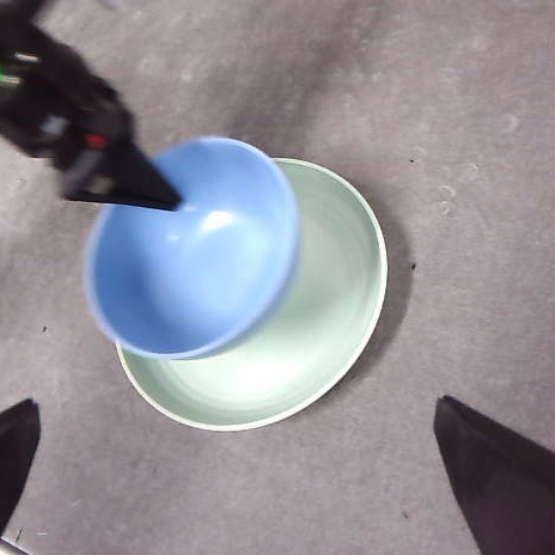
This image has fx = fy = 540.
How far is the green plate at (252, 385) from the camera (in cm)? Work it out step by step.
Real size ≈ 18.3 cm
Edge pixels: (179, 421), (365, 203)
Apparent size = sqrt((365 - 179)^2 + (421 - 203)^2) = 287 px
Distance from the camera = focal length * real size / apparent size = 540 * 18.3 / 287 = 34.4 cm
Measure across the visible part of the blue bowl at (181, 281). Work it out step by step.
Real size ≈ 14.2 cm
Edge pixels: (109, 336), (279, 170)
Apparent size = sqrt((279 - 109)^2 + (336 - 170)^2) = 238 px
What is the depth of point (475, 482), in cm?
10.4
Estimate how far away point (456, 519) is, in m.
0.282
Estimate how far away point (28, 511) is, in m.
0.389
